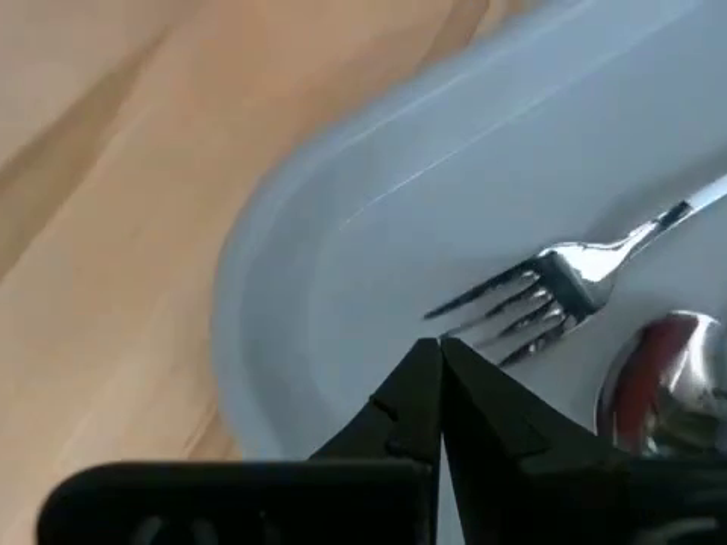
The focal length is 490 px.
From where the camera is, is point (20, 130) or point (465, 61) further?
point (20, 130)

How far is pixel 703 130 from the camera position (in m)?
0.158

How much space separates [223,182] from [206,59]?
0.052 meters

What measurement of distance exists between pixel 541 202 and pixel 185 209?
11.6 centimetres

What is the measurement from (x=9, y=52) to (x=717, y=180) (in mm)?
256

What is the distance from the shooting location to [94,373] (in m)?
0.152

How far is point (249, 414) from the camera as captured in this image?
126 millimetres

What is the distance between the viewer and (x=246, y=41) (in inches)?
7.33

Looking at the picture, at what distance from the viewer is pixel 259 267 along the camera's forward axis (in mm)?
137

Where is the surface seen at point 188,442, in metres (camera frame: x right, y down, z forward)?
(-0.050, 0.049, 0.143)

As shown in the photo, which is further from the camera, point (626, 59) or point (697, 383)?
point (626, 59)

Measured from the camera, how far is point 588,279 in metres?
0.145

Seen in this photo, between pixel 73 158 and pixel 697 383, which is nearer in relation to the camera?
pixel 697 383

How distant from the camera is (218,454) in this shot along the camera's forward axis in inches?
5.57

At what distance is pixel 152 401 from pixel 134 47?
131mm

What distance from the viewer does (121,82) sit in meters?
0.184

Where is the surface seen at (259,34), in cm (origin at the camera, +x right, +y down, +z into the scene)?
(-3.9, -9.0, 18.7)
